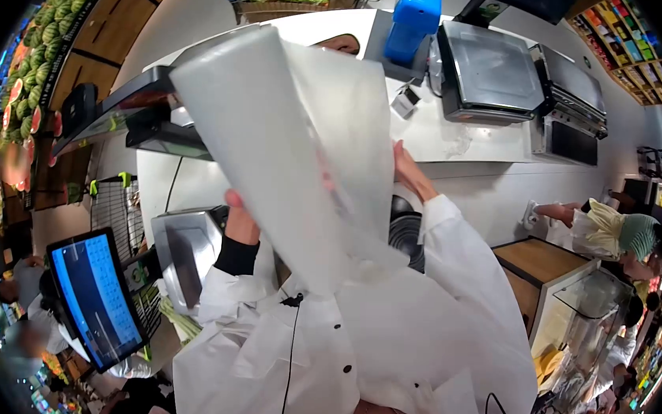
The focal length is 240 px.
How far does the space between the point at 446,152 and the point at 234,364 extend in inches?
30.86

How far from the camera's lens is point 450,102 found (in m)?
0.65

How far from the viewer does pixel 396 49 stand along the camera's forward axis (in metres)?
0.60

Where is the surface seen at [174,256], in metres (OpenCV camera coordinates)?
(-0.503, 0.153, 0.653)

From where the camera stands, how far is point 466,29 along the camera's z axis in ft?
1.71

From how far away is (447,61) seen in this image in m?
0.57

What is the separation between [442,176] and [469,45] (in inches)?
36.41

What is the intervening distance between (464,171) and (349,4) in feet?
3.84

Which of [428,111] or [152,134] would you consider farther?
[428,111]

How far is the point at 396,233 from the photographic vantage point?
1.00 metres

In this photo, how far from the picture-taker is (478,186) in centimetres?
143.5

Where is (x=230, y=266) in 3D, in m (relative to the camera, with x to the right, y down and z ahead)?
(-0.162, 0.095, 0.361)

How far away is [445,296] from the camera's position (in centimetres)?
33.8

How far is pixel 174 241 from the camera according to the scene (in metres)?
0.65

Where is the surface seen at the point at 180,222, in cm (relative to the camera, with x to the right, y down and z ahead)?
(-46.1, 4.3, 64.3)

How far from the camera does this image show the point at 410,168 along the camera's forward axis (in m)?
0.52

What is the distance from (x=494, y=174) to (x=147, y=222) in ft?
6.56

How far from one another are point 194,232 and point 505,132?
112.2 cm

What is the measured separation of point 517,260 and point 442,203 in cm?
102.9
